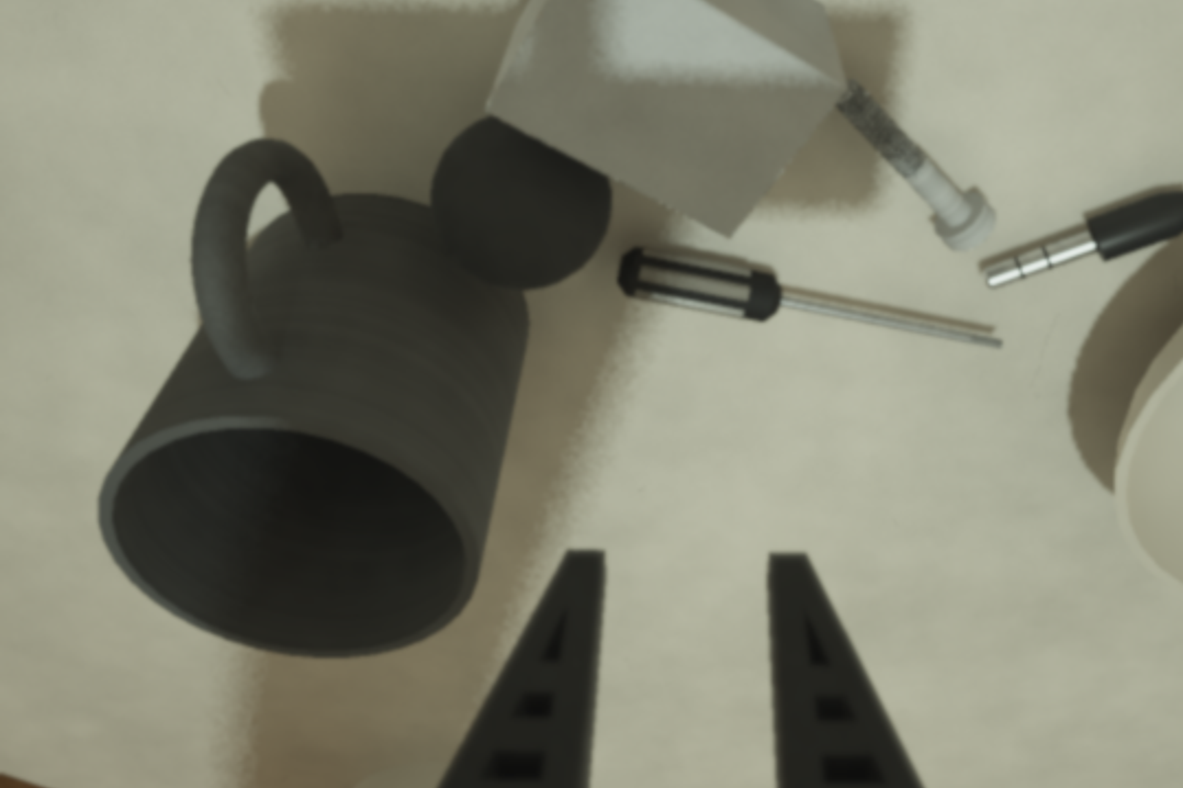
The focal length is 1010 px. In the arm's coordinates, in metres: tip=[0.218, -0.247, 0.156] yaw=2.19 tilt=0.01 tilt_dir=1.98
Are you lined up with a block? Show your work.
Block: at (668, 60)
Where the gripper would land: (690, 108)
Error right in the picture ≈ -0.005 m
Error up in the picture ≈ 0.010 m
Picture right, in the arm's axes = (cos(yaw), sin(yaw)) = (cos(2.19), sin(2.19)) = (-0.580, 0.814)
Picture up, in the arm's axes = (-sin(yaw), cos(yaw)) = (-0.814, -0.580)
Move = error right × picture right + error up × picture up = -0.005 × (-0.580, 0.814) + 0.010 × (-0.814, -0.580) = (-0.005, -0.010) m
Goal = tip + move = (0.218, -0.247) + (-0.005, -0.010) = (0.213, -0.257) m
Distance to move = √((-0.005)² + (-0.010)²) = 0.011 m
Lined up (within 0.02 m)? 0.011 < 0.02, so yes
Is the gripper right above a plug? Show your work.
Plug: at (1107, 235)
Where the gripper would land: (690, 108)
Error right in the picture ≈ 0.108 m
Error up in the picture ≈ -0.051 m
Picture right, in the arm's axes = (cos(yaw), sin(yaw)) = (cos(2.19), sin(2.19)) = (-0.580, 0.814)
Picture up, in the arm's axes = (-sin(yaw), cos(yaw)) = (-0.814, -0.580)
Move = error right × picture right + error up × picture up = 0.108 × (-0.580, 0.814) + (-0.051) × (-0.814, -0.580) = (-0.021, 0.117) m
Goal = tip + move = (0.218, -0.247) + (-0.021, 0.117) = (0.197, -0.130) m
Distance to move = √((-0.021)² + 0.117²) = 0.119 m
Lined up (within 0.02 m)? 0.119 ≥ 0.02, so no
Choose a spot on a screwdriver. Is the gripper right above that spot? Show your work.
Screwdriver: at (742, 293)
Where the gripper would land: (690, 108)
Error right in the picture ≈ 0.014 m
Error up in the picture ≈ -0.069 m
Picture right, in the arm's axes = (cos(yaw), sin(yaw)) = (cos(2.19), sin(2.19)) = (-0.580, 0.814)
Picture up, in the arm's axes = (-sin(yaw), cos(yaw)) = (-0.814, -0.580)
Move = error right × picture right + error up × picture up = 0.014 × (-0.580, 0.814) + (-0.069) × (-0.814, -0.580) = (0.048, 0.051) m
Goal = tip + move = (0.218, -0.247) + (0.048, 0.051) = (0.266, -0.196) m
Distance to move = √(0.048² + 0.051²) = 0.070 m
Lined up (within 0.02 m)? 0.070 ≥ 0.02, so no
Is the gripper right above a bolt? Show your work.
Bolt: at (953, 207)
Where the gripper would land: (690, 108)
Error right in the picture ≈ 0.066 m
Error up in the picture ≈ -0.043 m
Picture right, in the arm's axes = (cos(yaw), sin(yaw)) = (cos(2.19), sin(2.19)) = (-0.580, 0.814)
Picture up, in the arm's axes = (-sin(yaw), cos(yaw)) = (-0.814, -0.580)
Move = error right × picture right + error up × picture up = 0.066 × (-0.580, 0.814) + (-0.043) × (-0.814, -0.580) = (-0.003, 0.079) m
Goal = tip + move = (0.218, -0.247) + (-0.003, 0.079) = (0.215, -0.168) m
Distance to move = √((-0.003)² + 0.079²) = 0.079 m
Lined up (within 0.02 m)? 0.079 ≥ 0.02, so no
